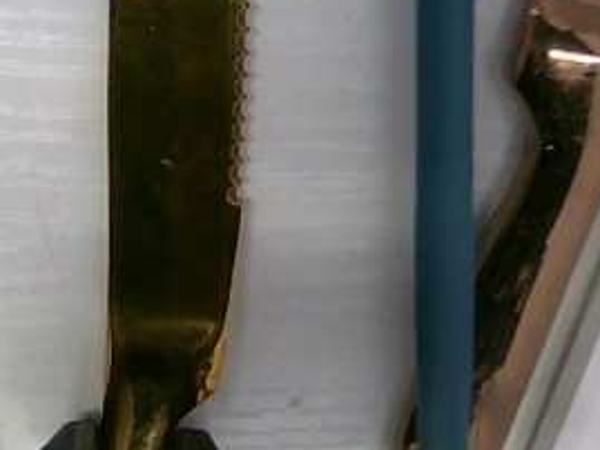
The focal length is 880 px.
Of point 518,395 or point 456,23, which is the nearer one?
point 456,23

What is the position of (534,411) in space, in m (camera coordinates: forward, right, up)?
(0.151, 0.039, -0.032)

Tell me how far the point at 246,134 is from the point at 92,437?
0.167ft

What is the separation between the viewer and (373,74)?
12.5 centimetres

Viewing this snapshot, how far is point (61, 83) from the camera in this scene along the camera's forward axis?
0.119 m

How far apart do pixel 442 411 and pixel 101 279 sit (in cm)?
5.7

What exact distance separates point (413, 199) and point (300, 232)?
0.017 meters

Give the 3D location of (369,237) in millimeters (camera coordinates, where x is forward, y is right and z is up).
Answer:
(135, 10, -2)

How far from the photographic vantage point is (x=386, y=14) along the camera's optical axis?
0.402ft

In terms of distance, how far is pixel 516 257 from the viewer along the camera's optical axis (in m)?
0.136

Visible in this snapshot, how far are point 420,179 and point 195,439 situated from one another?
0.050 m

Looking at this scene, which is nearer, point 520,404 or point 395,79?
point 395,79

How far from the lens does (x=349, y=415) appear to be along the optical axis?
147 millimetres

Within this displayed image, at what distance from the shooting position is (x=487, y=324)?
13.9 centimetres

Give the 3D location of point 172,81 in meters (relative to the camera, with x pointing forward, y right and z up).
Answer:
(0.116, -0.017, 0.019)

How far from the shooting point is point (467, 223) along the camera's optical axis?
0.128 meters

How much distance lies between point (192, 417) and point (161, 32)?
2.48 inches

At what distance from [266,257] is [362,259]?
15 mm

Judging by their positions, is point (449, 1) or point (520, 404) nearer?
point (449, 1)

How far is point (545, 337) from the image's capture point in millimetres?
143

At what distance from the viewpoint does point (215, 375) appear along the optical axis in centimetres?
13.5
